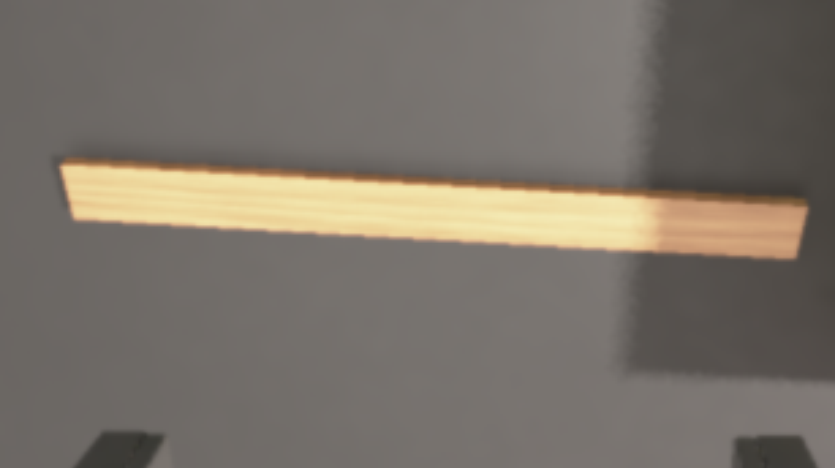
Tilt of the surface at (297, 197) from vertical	90 degrees
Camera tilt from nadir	36 degrees
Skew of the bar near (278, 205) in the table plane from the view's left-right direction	1 degree
